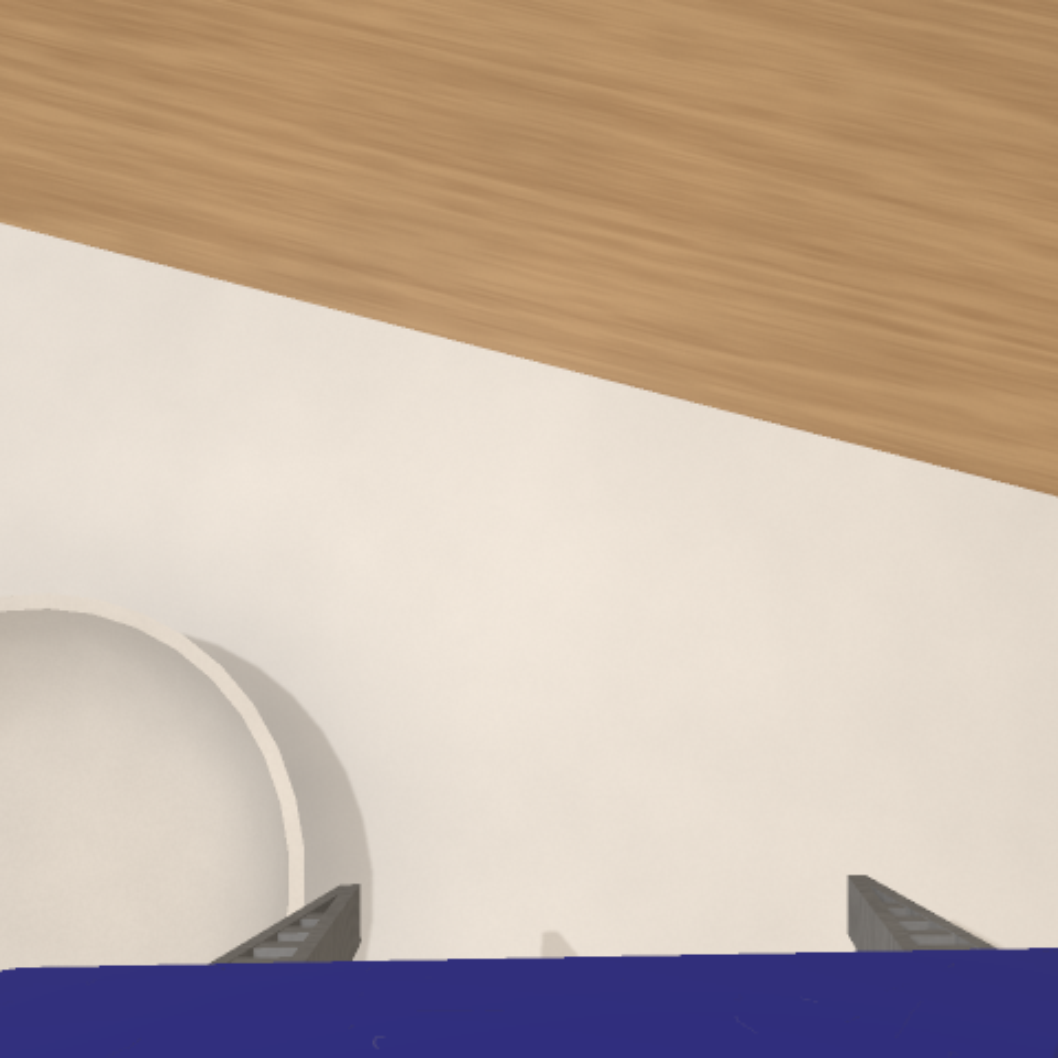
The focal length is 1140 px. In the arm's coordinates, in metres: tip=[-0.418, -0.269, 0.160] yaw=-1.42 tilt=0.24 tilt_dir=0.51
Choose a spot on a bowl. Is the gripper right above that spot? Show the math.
Bowl: pixel (87, 794)
Spot straight below the gripper: (631, 865)
Error right in the image ≈ -0.112 m
Error up in the image ≈ 0.015 m
Image right, in the arm's axes = (cos(yaw), sin(yaw)) = (cos(-1.42), sin(-1.42)) = (0.150, -0.989)
Image up, in the arm's axes = (-sin(yaw), cos(yaw)) = (0.989, 0.150)
Move = error right × image right + error up × image up = -0.112 × (0.150, -0.989) + 0.015 × (0.989, 0.150) = (-0.002, 0.113) m
Goal = tip + move = (-0.418, -0.269) + (-0.002, 0.113) = (-0.420, -0.156) m
Length of the move = √((-0.002)² + 0.113²) = 0.113 m
Lined up (within 0.02 m)? 0.113 ≥ 0.02, so no
